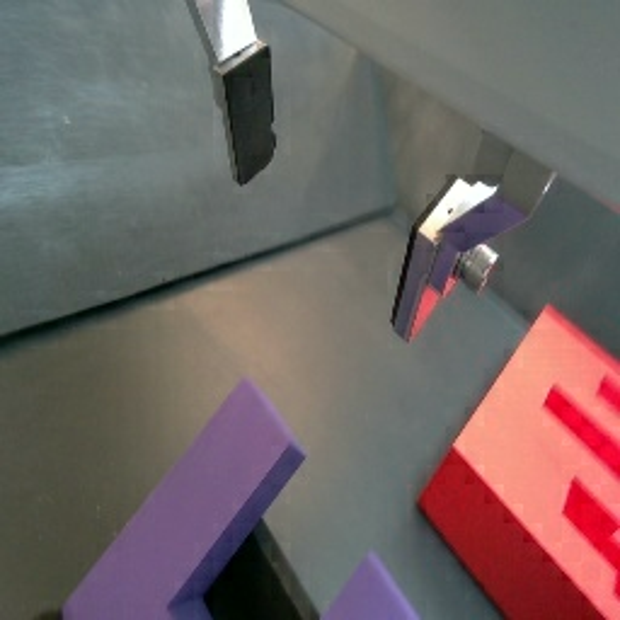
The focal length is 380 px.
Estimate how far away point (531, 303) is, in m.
0.46
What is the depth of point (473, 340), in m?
0.41
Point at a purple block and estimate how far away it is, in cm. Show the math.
Position in the image: (165, 560)
Opposite edges: (150, 495), (229, 558)
Span in the image = √((229 − 150)² + (558 − 495)²) = 101 px
Actual span ≈ 3.9 cm
Distance = focal length × actual span / span in the image = 380 × 3.9 / 101 = 14.7 cm
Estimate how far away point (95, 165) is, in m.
0.28
